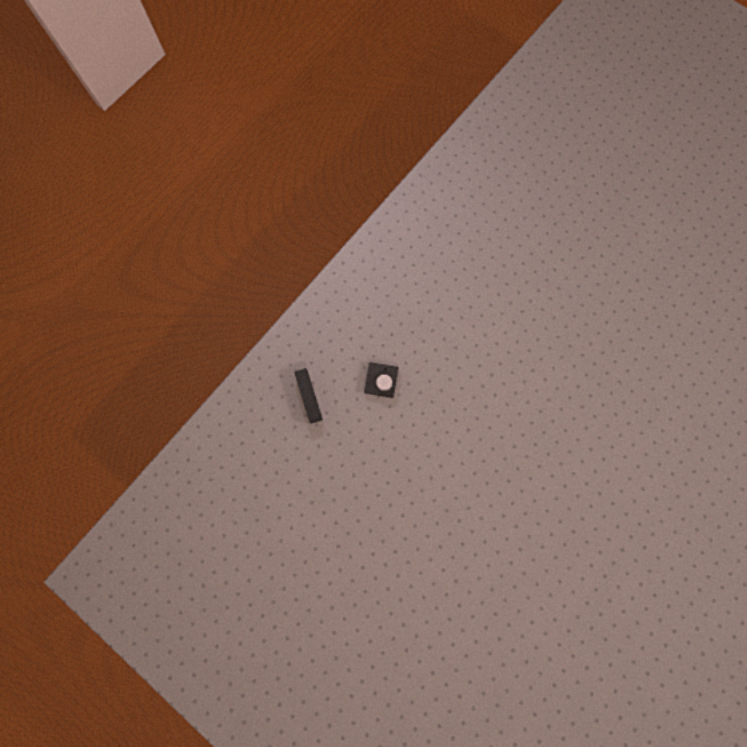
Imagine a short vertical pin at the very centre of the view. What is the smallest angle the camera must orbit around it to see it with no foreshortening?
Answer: 77 degrees.
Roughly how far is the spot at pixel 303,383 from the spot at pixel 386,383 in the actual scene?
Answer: 0.16m.
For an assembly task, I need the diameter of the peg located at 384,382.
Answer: 0.03m.
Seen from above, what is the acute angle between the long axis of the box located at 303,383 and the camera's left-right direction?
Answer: 72 degrees.
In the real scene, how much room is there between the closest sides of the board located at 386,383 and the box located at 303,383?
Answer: 0.09m.
